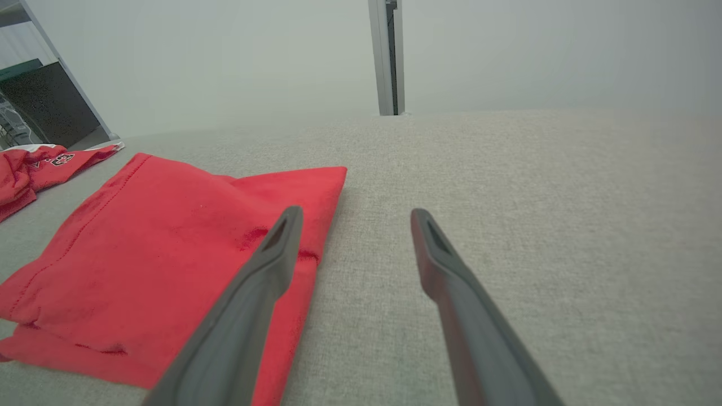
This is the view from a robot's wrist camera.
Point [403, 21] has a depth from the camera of 56.8 cm.
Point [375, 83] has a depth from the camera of 64.7 cm.
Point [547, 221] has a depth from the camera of 19.4 cm.
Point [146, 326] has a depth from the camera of 15.4 cm.
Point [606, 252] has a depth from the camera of 16.9 cm.
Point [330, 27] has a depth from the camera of 59.3 cm.
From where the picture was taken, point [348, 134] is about 35.2 cm away.
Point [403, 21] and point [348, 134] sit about 37.4 cm from each other.
